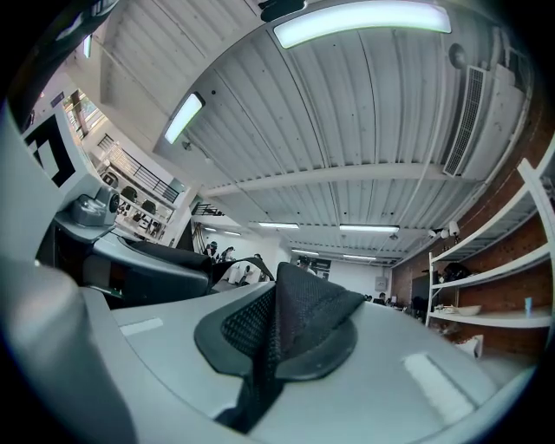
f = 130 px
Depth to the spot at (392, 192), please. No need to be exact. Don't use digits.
one hundred eighty-four centimetres
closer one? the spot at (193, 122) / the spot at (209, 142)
the spot at (193, 122)
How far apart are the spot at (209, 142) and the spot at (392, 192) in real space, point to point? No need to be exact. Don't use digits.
three hundred thirty-eight centimetres
